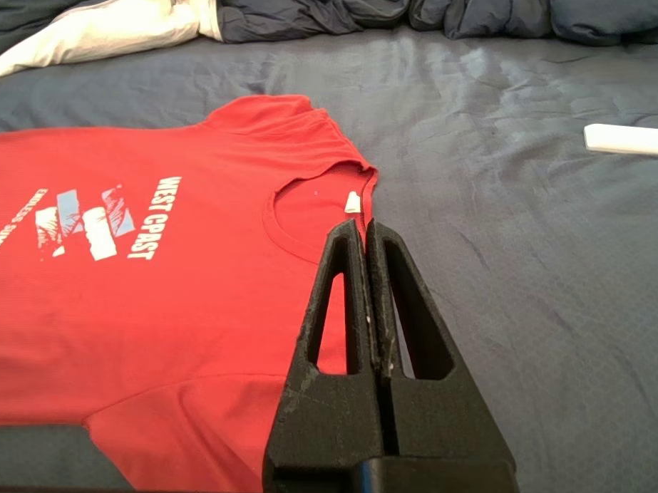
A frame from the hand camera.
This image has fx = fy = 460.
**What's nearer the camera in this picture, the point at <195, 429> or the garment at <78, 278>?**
The point at <195, 429> is closer.

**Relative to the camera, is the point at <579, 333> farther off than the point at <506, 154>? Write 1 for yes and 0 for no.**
0

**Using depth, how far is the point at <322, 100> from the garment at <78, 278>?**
approx 0.477 m

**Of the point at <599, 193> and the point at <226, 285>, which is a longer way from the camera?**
The point at <599, 193> is further away.

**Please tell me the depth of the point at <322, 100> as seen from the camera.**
Depth: 0.746 m.

